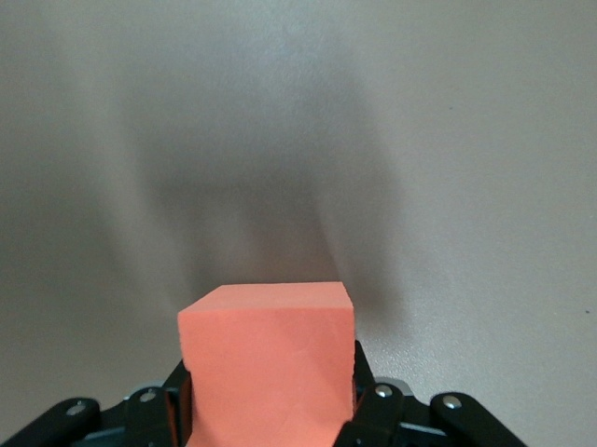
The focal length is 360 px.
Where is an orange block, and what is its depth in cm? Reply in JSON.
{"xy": [268, 348], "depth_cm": 12.1}
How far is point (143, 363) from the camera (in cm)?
19.0
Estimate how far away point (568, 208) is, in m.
0.174
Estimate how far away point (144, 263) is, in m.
0.191
